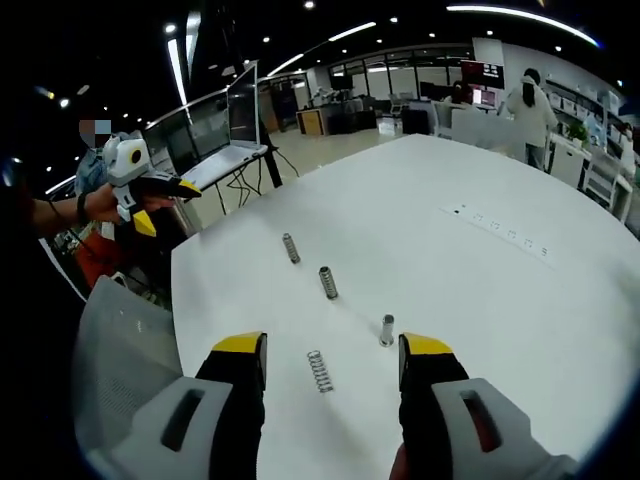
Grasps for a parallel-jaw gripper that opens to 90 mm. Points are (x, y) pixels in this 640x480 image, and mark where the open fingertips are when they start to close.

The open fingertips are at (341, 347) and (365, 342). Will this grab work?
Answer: No

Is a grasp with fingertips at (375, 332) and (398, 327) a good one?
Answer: Yes

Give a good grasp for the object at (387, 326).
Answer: [[380, 321], [395, 343]]

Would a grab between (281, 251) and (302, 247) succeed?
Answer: Yes

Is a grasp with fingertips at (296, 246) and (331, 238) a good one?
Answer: No

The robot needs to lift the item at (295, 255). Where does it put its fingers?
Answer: [[274, 253], [309, 245]]

